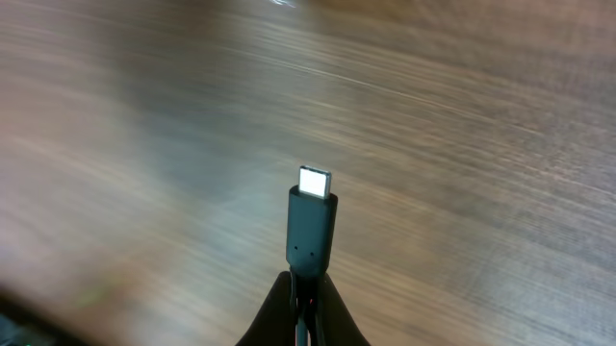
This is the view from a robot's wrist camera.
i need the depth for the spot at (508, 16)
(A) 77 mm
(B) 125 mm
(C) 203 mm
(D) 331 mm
(B)

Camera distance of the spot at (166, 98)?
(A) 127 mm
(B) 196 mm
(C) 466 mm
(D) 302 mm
(B)

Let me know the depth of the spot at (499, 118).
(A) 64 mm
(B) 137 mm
(B)

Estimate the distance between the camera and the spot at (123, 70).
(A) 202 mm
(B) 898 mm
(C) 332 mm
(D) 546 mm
(A)

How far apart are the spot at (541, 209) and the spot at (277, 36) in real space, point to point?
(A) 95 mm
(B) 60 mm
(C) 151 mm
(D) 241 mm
(C)

